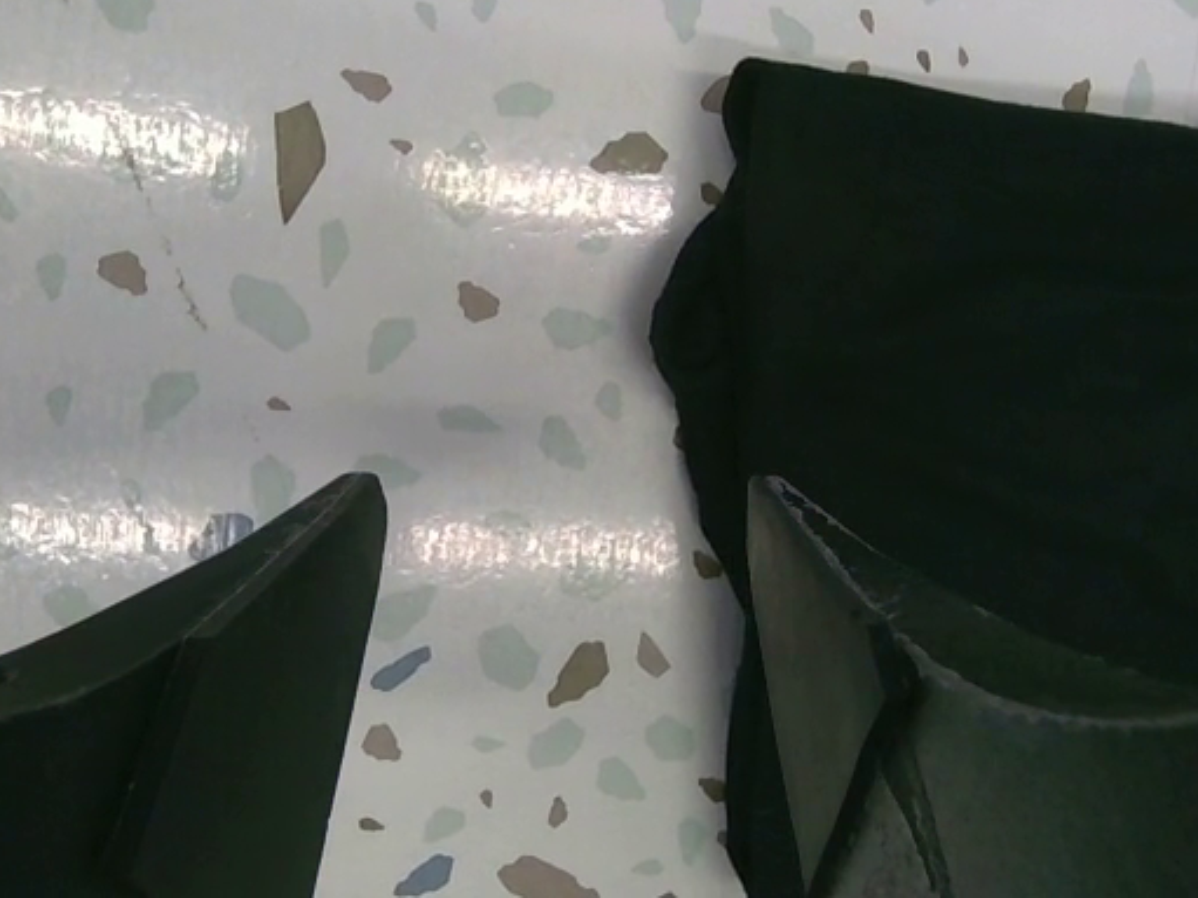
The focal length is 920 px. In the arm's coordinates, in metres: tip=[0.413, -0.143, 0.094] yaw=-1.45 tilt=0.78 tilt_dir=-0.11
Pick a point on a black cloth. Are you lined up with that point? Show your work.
Black cloth: pixel (1037, 341)
Going straight down, the gripper lands at: (501, 413)
Error right in the picture ≈ 0.130 m
Error up in the picture ≈ 0.019 m
Picture right, in the arm's axes = (cos(yaw), sin(yaw)) = (cos(-1.45), sin(-1.45)) = (0.121, -0.993)
Picture up, in the arm's axes = (-sin(yaw), cos(yaw)) = (0.993, 0.121)
Move = error right × picture right + error up × picture up = 0.130 × (0.121, -0.993) + 0.019 × (0.993, 0.121) = (0.035, -0.127) m
Target = tip + move = (0.413, -0.143) + (0.035, -0.127) = (0.448, -0.270) m
Length of the move = √(0.035² + (-0.127)²) = 0.132 m
Lined up (within 0.02 m)? 0.132 ≥ 0.02, so no
